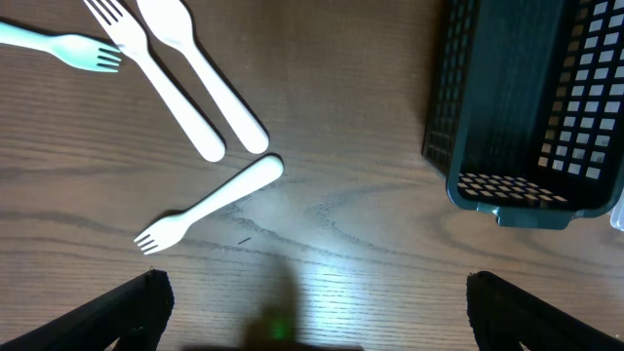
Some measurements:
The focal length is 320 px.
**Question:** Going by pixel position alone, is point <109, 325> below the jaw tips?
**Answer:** Yes.

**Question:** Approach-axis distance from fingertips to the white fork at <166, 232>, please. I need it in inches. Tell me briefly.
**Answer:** Something like 6.8 inches.

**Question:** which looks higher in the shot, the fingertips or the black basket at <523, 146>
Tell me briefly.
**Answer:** In the shot, the black basket at <523, 146> appears higher than the fingertips.

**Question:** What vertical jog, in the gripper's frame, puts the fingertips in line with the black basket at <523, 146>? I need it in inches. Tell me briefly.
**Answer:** You'd move 1.3 inches down.

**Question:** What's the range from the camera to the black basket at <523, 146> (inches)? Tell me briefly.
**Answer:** 11.7 inches from the camera.

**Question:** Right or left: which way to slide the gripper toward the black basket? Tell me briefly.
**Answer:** Right for the black basket.

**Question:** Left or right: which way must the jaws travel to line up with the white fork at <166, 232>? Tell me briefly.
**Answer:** That's left.

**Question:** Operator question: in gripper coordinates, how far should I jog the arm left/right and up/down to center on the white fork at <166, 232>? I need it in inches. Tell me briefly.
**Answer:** It's 5.5 inches left and 4.2 inches down.

